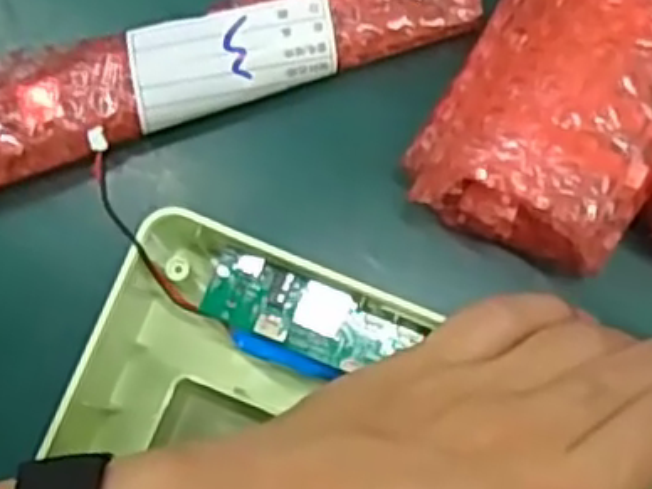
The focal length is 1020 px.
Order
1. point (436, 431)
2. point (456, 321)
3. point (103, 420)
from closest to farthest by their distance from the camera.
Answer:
point (436, 431)
point (456, 321)
point (103, 420)

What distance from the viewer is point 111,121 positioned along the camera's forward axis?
34.9cm

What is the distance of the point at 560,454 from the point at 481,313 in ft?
0.170

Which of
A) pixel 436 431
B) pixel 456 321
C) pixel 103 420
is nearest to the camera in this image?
pixel 436 431

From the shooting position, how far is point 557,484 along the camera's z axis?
0.260 m

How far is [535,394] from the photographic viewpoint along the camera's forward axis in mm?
282

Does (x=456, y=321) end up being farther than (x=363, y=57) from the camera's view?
No

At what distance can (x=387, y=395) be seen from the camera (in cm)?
28.8

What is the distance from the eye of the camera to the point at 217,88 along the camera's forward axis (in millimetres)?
353

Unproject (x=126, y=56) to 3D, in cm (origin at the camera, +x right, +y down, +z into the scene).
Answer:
(-6.8, -6.4, 35.2)

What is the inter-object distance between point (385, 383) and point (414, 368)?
1.0cm

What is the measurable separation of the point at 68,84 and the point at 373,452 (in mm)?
172

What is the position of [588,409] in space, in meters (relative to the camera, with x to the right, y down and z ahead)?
(0.071, 0.045, 0.276)

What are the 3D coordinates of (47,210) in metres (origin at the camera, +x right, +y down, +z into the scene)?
(-0.101, -0.012, 0.373)

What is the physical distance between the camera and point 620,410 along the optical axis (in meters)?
0.273

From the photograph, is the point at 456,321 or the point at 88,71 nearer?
the point at 456,321

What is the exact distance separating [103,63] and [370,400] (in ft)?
0.507

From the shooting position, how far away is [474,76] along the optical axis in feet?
1.109

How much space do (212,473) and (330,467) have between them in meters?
0.030

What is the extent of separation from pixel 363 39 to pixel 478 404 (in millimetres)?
140

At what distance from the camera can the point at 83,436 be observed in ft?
1.124

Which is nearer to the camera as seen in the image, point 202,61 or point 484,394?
point 484,394

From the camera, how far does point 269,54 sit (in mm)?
352
